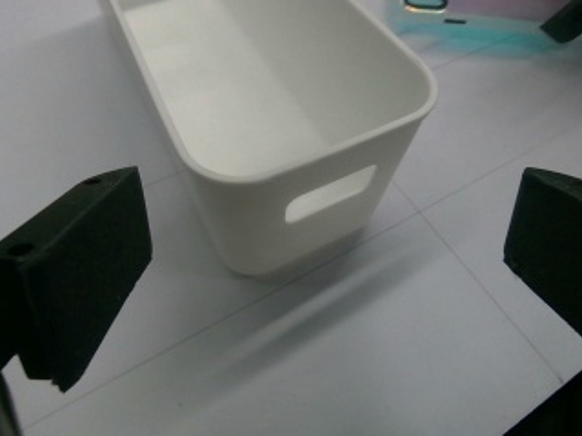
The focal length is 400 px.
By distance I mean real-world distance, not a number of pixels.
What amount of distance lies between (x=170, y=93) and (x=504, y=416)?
0.871ft

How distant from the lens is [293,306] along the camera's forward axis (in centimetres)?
19.8

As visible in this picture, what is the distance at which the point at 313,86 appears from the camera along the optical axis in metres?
0.230

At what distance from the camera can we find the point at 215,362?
18.3 centimetres

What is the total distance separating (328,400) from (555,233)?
5.09 inches

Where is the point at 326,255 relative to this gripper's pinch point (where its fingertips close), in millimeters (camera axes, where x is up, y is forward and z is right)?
(-25, 104, 11)

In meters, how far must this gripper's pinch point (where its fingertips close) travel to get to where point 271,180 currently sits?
0.021

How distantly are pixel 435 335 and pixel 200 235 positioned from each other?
13.2cm

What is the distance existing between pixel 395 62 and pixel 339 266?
4.07 inches

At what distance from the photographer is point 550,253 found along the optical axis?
83 mm

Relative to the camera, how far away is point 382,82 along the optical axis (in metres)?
0.171

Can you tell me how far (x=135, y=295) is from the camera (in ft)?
0.654

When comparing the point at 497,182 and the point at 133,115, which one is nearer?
the point at 497,182

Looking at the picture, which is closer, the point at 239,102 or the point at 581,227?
the point at 581,227

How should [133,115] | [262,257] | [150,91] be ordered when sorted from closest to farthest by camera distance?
1. [150,91]
2. [262,257]
3. [133,115]

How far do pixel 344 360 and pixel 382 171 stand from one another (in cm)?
9.0

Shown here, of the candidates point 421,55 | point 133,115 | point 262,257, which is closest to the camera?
point 262,257

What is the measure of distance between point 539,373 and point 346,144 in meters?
0.151

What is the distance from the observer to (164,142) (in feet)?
0.814

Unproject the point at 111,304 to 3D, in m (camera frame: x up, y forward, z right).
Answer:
(-0.017, 0.078, -0.035)

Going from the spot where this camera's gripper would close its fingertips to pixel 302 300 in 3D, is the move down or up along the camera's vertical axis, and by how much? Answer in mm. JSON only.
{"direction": "down", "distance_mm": 46}

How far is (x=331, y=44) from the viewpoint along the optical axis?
19.6 cm

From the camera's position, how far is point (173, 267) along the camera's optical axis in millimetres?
207

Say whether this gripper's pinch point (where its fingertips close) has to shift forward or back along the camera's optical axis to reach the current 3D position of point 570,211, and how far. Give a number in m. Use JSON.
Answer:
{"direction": "back", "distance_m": 0.031}

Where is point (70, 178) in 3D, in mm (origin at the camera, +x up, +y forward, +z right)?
(23, 233, -129)

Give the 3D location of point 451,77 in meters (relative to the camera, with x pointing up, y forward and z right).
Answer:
(0.103, 0.285, 0.118)

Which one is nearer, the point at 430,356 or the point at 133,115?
the point at 430,356
